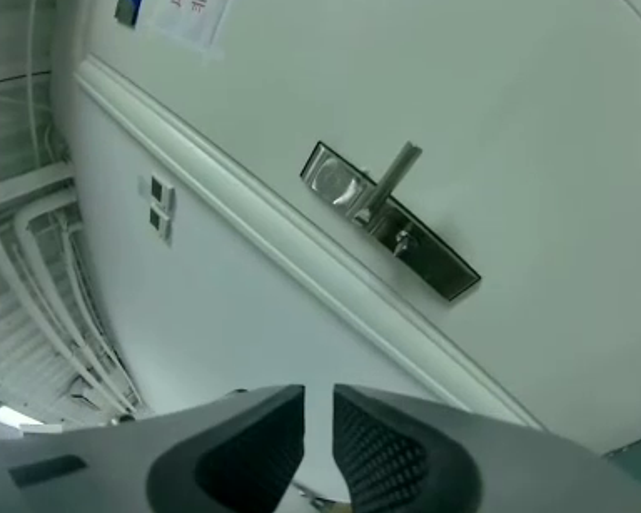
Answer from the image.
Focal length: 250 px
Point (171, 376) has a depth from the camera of 1.414 m.
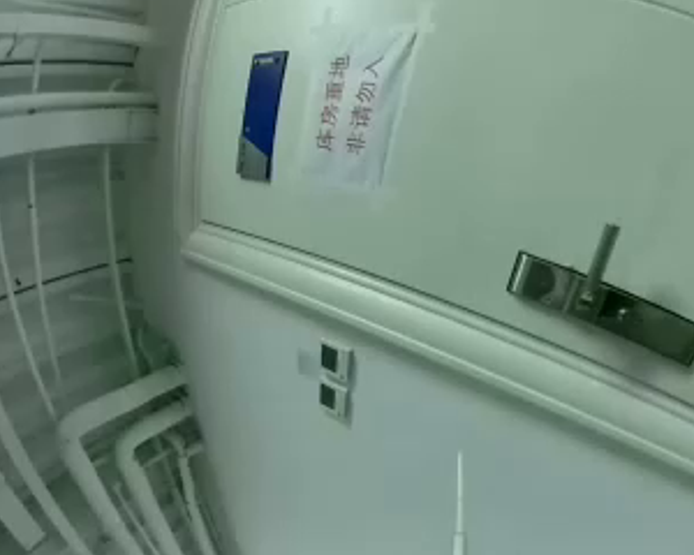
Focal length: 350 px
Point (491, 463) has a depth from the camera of 0.591 m.
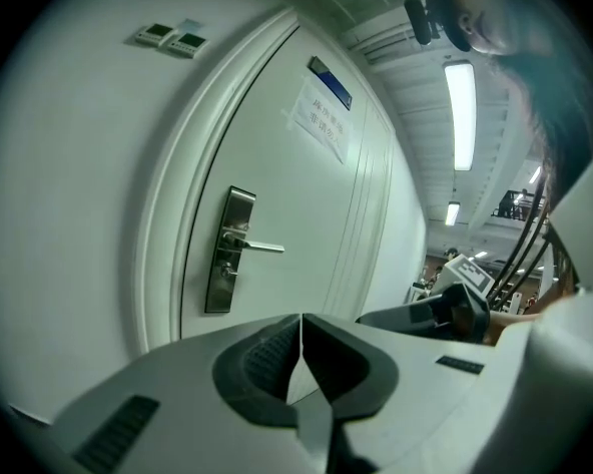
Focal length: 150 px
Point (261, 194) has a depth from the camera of 0.396 m.
